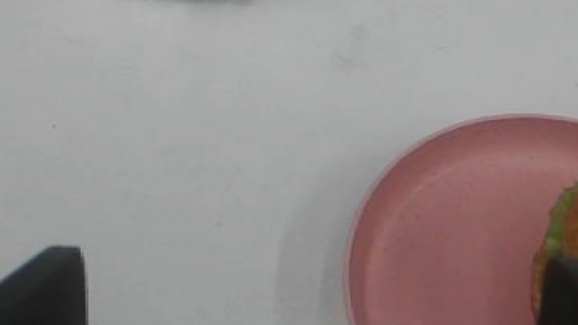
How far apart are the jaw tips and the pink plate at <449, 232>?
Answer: approx 29 cm
